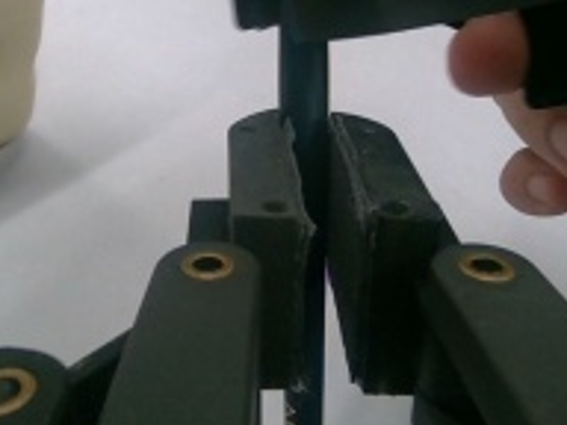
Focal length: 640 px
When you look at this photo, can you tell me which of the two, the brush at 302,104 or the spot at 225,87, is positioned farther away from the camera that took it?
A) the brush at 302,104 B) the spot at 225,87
B)
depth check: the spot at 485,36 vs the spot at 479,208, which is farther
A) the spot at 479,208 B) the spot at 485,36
A)
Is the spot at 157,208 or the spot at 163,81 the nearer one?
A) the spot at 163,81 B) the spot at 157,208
B)
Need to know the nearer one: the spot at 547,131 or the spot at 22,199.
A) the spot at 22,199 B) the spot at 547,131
B)
